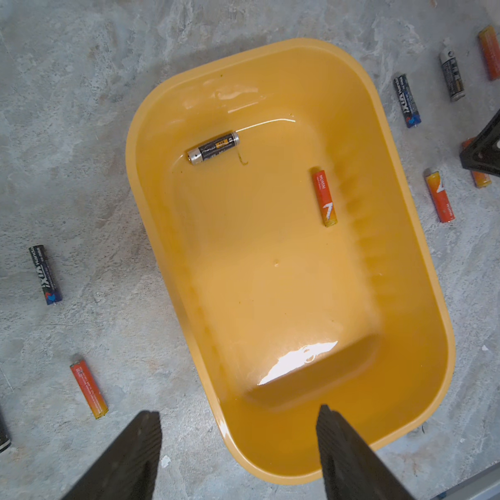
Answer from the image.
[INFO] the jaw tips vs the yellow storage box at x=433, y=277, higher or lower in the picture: lower
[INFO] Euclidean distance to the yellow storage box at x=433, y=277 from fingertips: 6 in
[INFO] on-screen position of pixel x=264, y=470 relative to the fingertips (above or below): below
